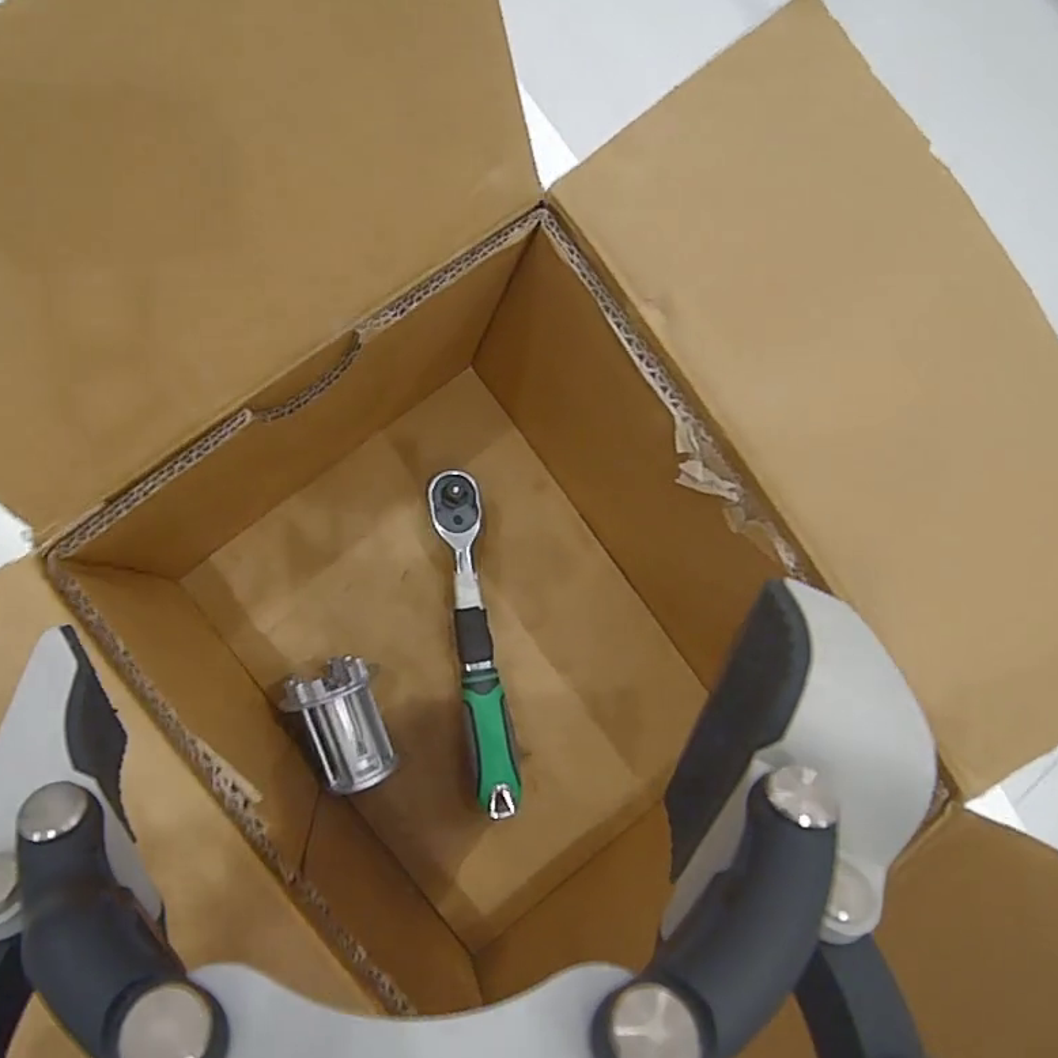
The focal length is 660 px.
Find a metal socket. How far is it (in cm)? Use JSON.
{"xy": [346, 739], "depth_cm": 34.5}
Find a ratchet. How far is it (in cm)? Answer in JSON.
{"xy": [472, 641], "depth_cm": 38.0}
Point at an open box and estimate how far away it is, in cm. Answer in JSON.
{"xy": [133, 220], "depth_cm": 19.0}
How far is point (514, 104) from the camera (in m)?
0.23
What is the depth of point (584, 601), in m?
0.41
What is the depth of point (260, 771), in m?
0.28
